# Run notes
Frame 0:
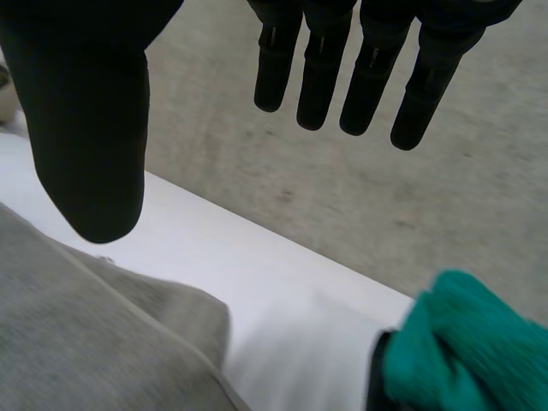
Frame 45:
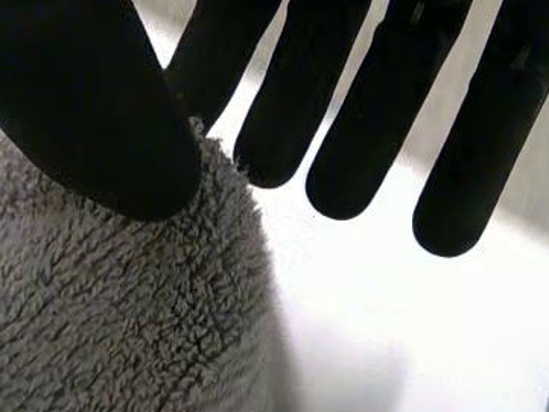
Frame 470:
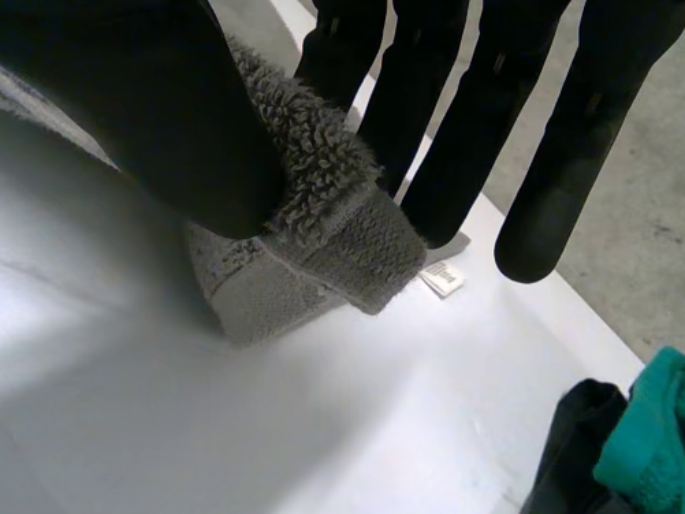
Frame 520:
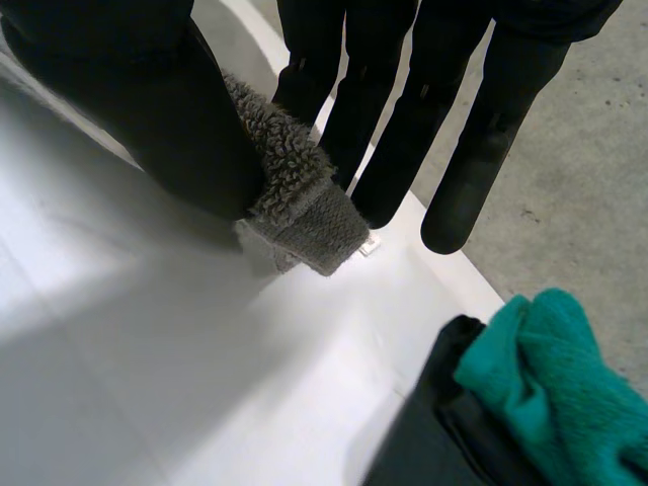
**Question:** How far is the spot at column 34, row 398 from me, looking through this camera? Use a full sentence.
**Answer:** The spot at column 34, row 398 lies at roughly 134 mm from the camera.

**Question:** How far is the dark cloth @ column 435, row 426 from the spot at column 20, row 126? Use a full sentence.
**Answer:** In the real scene, the dark cloth @ column 435, row 426 and the spot at column 20, row 126 are separated by 285 mm, point to point.

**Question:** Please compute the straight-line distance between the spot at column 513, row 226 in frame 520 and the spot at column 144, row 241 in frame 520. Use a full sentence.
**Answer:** distance from the spot at column 513, row 226 in frame 520 to the spot at column 144, row 241 in frame 520 is roughly 528 mm

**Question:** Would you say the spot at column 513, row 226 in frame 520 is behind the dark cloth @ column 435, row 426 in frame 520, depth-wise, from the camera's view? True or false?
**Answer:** true

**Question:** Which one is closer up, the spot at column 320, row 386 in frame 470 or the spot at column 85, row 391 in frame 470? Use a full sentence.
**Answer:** In the depth comparison of the spot at column 320, row 386 in frame 470 and the spot at column 85, row 391 in frame 470, the closer one is the spot at column 85, row 391 in frame 470.

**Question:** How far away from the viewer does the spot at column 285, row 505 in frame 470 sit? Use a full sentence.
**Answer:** The spot at column 285, row 505 in frame 470 appears at a camera distance of 169 mm.

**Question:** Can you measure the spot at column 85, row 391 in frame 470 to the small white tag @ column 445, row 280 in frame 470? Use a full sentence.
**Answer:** The spot at column 85, row 391 in frame 470 and the small white tag @ column 445, row 280 in frame 470 sit about 252 mm from each other.

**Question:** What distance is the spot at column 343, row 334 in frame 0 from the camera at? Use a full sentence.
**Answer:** Judging by eye, the spot at column 343, row 334 in frame 0 is 341 mm from the camera.

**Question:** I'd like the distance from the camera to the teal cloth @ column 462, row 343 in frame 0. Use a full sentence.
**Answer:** The estimated depth of the teal cloth @ column 462, row 343 in frame 0 from the camera is 193 mm.

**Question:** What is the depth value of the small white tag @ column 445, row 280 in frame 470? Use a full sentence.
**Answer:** The small white tag @ column 445, row 280 in frame 470 appears at a camera distance of 361 mm.

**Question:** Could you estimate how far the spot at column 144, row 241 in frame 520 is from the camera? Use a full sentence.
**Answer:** The distance between the lens and the spot at column 144, row 241 in frame 520 is 204 mm.

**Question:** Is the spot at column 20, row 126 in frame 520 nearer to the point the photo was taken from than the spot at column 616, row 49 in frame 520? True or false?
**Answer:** true

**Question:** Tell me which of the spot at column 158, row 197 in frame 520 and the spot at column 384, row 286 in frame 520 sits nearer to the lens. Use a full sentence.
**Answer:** In the comparison between the spot at column 158, row 197 in frame 520 and the spot at column 384, row 286 in frame 520, the closer to the camera is the spot at column 158, row 197 in frame 520.

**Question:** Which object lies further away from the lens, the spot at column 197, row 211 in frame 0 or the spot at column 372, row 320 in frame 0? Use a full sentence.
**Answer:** When the spot at column 197, row 211 in frame 0 and the spot at column 372, row 320 in frame 0 are compared by camera distance, the farther is the spot at column 197, row 211 in frame 0.

